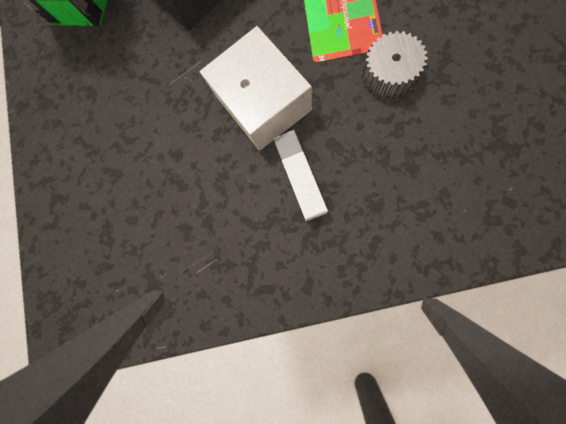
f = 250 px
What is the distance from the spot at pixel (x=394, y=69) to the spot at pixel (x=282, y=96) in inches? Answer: 3
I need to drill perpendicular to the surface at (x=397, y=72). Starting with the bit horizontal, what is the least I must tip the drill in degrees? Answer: 90
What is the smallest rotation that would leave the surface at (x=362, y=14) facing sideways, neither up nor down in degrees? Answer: 90
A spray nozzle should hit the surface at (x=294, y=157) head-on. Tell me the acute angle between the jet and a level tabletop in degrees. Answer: 90
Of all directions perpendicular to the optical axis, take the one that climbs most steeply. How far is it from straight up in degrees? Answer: 80
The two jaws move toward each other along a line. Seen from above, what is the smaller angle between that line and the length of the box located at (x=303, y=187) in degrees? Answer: 68
